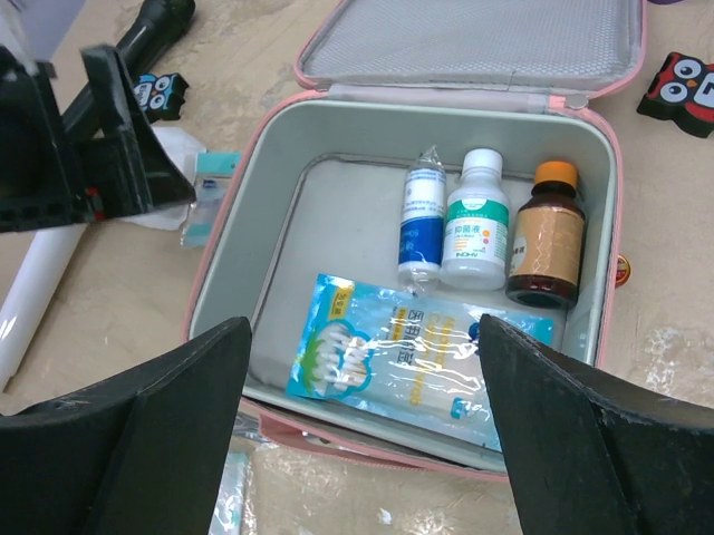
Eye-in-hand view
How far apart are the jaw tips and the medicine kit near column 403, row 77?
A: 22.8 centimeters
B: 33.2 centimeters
A
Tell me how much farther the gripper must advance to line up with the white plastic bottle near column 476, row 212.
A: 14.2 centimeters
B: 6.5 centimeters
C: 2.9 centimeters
A
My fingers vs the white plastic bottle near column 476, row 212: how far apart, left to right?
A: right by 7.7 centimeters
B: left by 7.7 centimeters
A
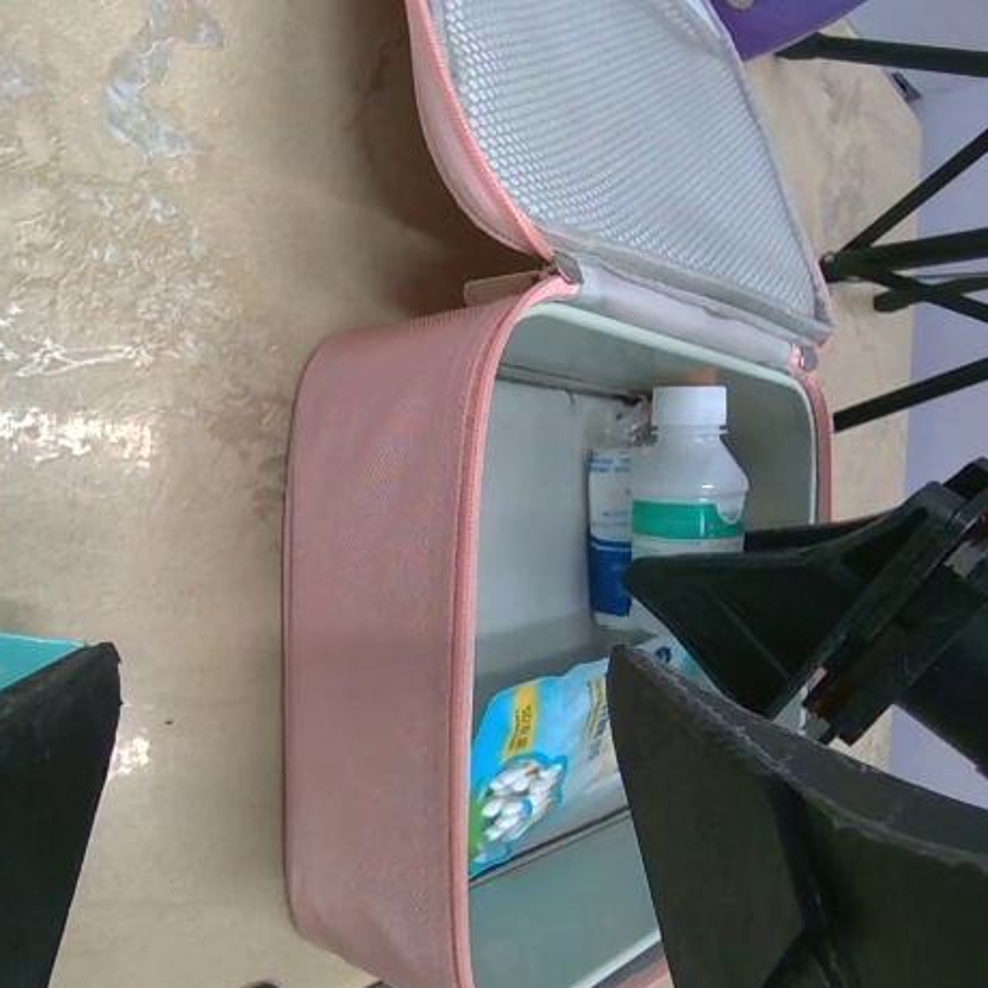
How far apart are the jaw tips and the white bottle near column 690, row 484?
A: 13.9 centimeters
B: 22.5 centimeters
B
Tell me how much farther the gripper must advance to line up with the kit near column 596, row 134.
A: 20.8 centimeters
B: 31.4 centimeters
A
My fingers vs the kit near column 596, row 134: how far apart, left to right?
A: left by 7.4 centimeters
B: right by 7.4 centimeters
B
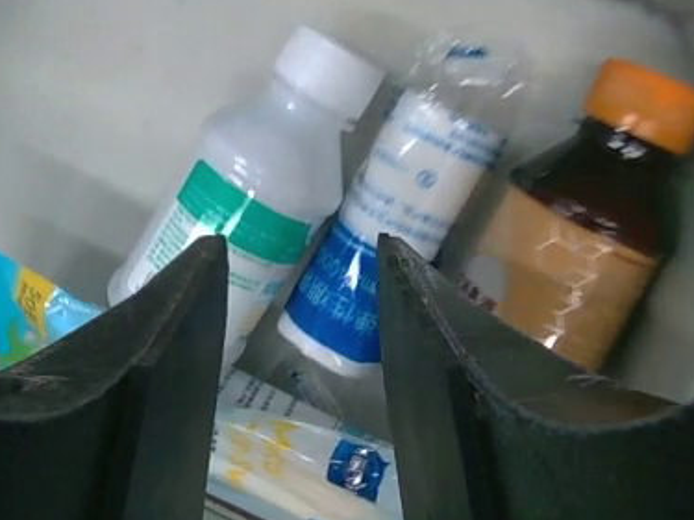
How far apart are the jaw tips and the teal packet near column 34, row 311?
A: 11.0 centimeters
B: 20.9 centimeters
A
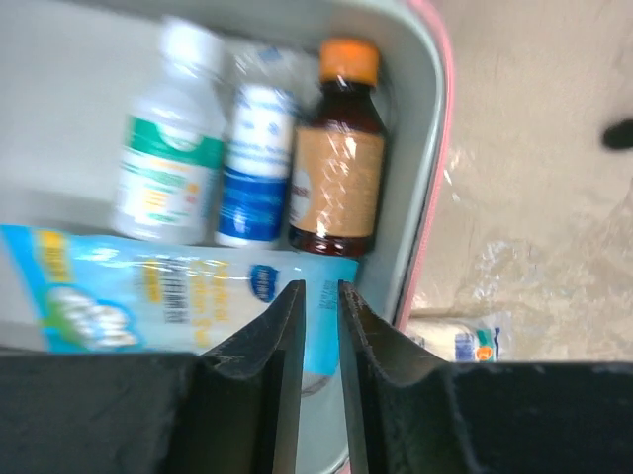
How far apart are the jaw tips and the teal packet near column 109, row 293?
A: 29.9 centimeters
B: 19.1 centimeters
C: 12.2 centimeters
C
